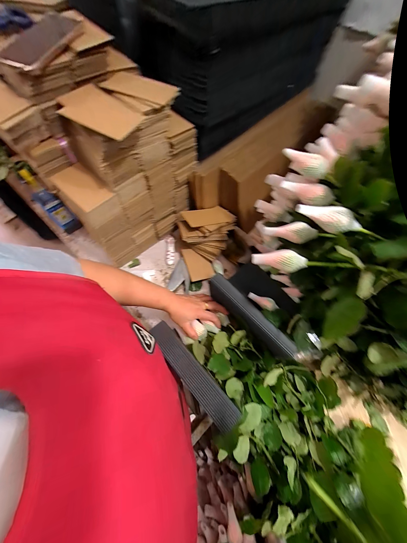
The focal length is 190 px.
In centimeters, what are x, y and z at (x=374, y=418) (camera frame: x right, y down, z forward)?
(43.3, 37.2, 48.6)

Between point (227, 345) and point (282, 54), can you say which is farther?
point (282, 54)

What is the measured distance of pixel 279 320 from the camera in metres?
0.496

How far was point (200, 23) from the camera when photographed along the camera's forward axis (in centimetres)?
37.9

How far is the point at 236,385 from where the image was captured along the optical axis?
0.418m

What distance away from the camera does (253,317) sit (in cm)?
39.0

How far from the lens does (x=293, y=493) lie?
360 millimetres

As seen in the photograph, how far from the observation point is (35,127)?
0.383 metres

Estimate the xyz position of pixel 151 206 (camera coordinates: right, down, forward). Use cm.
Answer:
(-14.7, -18.4, 54.3)

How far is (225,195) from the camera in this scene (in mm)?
679

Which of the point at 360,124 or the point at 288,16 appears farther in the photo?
the point at 288,16

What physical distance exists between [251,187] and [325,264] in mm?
389

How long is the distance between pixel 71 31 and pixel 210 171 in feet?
1.301

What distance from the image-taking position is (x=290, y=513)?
1.111 feet

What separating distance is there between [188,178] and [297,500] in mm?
748

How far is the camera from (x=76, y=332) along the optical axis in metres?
0.172

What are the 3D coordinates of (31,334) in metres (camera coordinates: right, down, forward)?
(-0.133, 0.049, 0.149)

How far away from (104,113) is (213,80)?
0.876ft

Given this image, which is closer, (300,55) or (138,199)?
(138,199)

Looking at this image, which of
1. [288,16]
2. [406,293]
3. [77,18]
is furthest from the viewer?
[288,16]

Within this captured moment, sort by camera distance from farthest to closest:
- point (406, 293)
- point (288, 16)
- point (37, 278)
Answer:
1. point (288, 16)
2. point (406, 293)
3. point (37, 278)

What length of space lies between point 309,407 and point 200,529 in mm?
405

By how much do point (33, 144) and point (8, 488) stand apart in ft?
1.791
